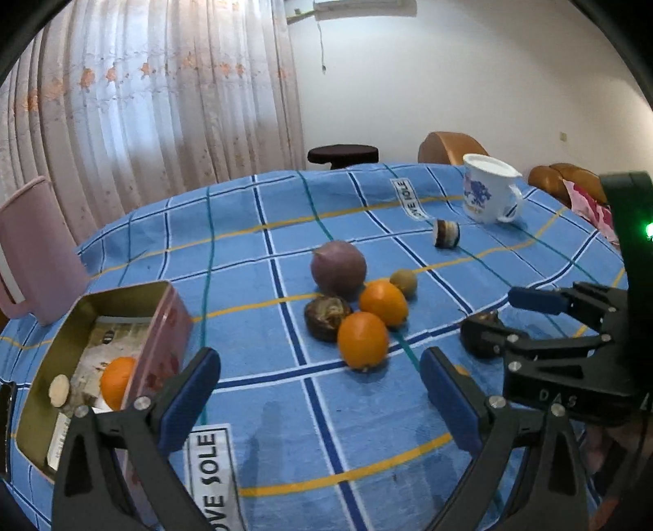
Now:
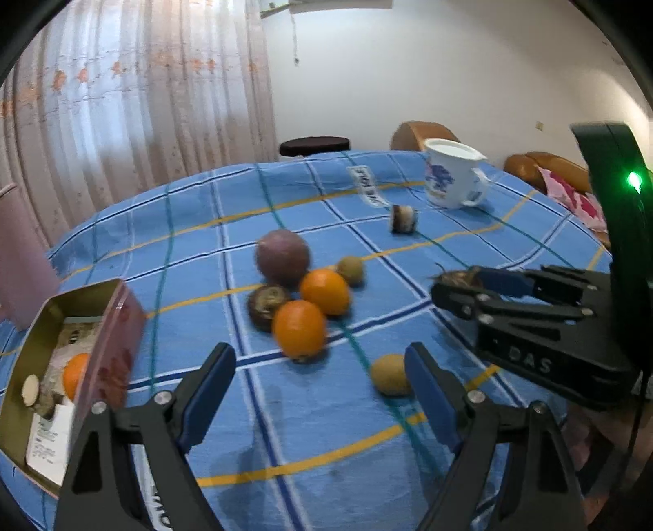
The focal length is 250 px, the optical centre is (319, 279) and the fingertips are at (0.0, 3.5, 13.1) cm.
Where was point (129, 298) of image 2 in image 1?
[177, 301]
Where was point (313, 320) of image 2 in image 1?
[377, 331]
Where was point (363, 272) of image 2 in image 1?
[416, 285]
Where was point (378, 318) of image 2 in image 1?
[430, 331]
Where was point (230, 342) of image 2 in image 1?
[288, 350]
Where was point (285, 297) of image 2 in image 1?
[344, 307]
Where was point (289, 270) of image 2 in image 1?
[349, 281]
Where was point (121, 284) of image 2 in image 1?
[169, 286]
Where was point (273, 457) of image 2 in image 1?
[338, 464]
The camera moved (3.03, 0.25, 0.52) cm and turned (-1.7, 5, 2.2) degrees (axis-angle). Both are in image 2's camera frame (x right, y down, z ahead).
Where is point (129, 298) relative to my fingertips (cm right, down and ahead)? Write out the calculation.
In image 1: (177, 301)
Lens distortion: too large to triangulate
Depth by eye ≈ 17.5 cm
Right of the camera ≈ -16.9 cm
Down from the camera ≈ 1.7 cm
From the fingertips = (right, down, depth) − fingertips = (-16.9, 1.7, 17.5) − (0.0, 3.5, 13.1) = (-16.9, -1.8, 4.4) cm
Between the fingers? no
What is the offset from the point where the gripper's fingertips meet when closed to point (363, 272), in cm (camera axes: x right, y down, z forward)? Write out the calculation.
In image 1: (416, 285)
Lens distortion: too large to triangulate
Depth by eye ≈ 21.8 cm
Right of the camera = (x − centre x) × depth / focal length = (363 − 319) × 21.8 / 250 = 3.8 cm
Down from the camera = (y − centre y) × depth / focal length = (272 − 279) × 21.8 / 250 = -0.6 cm
From the fingertips = (right, down, depth) − fingertips = (3.8, -0.6, 21.8) − (0.0, 3.5, 13.1) = (3.8, -4.1, 8.7) cm
Between the fingers? no
